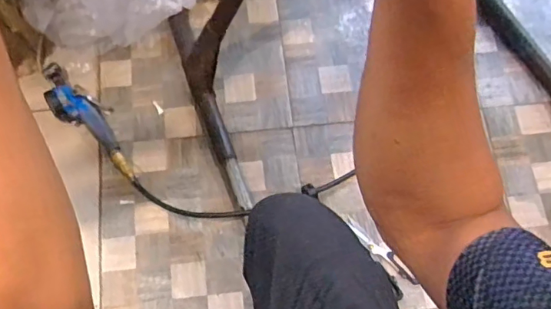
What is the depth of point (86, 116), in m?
0.996
